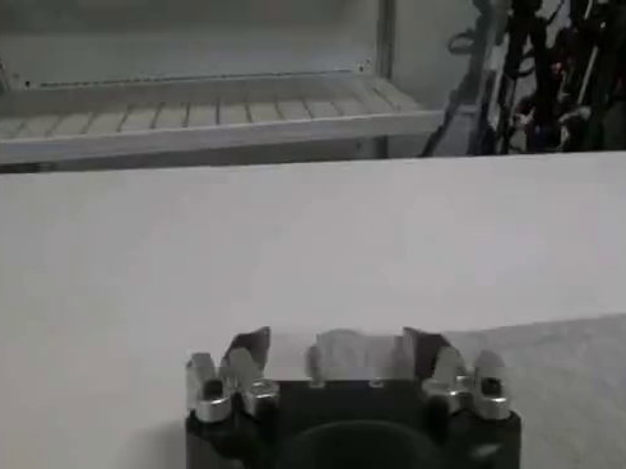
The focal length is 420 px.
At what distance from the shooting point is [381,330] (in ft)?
0.789

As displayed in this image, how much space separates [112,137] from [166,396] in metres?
0.617

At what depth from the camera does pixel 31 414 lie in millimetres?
192

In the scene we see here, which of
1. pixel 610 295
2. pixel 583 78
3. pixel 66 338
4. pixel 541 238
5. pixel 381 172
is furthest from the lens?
pixel 583 78

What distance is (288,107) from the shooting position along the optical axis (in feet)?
2.835

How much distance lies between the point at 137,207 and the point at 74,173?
0.111 meters

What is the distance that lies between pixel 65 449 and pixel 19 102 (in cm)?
94.6

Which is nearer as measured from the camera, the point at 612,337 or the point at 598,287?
the point at 612,337

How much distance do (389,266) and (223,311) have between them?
0.116 m

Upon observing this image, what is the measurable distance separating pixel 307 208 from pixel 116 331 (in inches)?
7.19

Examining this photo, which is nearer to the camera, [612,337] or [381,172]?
[612,337]

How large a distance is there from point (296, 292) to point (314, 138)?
0.552m

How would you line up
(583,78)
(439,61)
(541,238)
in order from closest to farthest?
(541,238) < (583,78) < (439,61)

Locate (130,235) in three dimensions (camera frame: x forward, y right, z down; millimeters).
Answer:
(325, -141, 1)

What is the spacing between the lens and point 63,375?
21.1 centimetres

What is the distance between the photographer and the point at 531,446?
18.1 cm

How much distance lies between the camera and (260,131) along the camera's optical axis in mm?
750

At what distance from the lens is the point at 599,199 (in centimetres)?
37.7

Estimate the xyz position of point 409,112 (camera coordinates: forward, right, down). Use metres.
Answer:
(0.800, 0.183, -0.231)

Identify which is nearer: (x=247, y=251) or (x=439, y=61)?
(x=247, y=251)

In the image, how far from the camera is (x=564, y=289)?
27.0 cm

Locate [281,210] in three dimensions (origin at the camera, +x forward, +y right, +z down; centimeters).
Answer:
(35.9, -2.7, -2.0)

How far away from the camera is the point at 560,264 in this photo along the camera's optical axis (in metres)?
0.295
